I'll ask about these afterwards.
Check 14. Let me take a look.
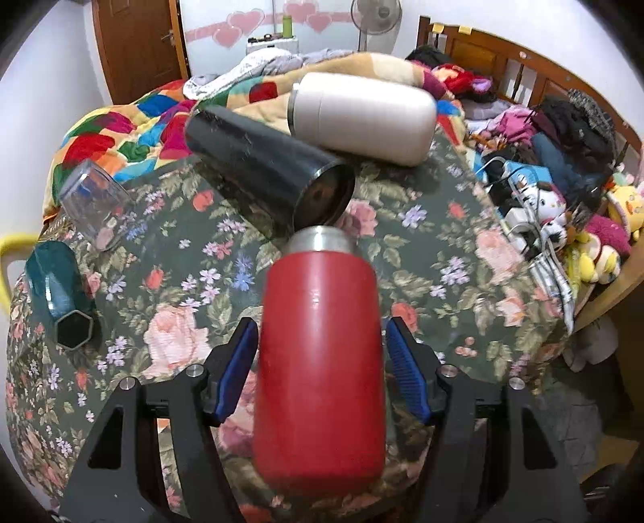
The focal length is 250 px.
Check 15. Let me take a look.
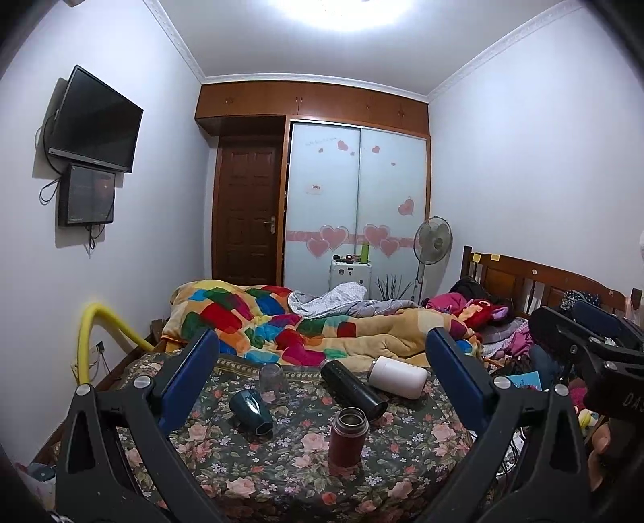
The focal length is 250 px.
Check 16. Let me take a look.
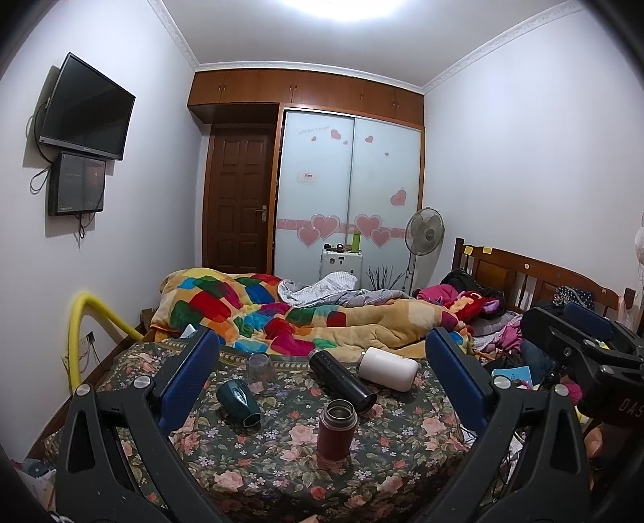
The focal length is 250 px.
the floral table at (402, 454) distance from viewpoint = 13.1 inches
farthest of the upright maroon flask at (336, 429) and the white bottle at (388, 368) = The white bottle
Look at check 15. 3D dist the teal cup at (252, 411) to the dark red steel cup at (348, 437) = 7.8 inches
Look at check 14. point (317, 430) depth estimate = 2.8 inches
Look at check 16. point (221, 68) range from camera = 73.0 inches
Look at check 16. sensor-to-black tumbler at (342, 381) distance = 18.9 inches
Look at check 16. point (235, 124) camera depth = 102.7 inches
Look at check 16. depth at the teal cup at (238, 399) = 15.6 inches
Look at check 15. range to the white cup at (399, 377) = 20.0 inches
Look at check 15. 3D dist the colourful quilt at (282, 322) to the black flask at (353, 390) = 25.8 inches
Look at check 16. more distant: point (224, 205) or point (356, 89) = Point (224, 205)
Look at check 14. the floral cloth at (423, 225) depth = 7.7 inches
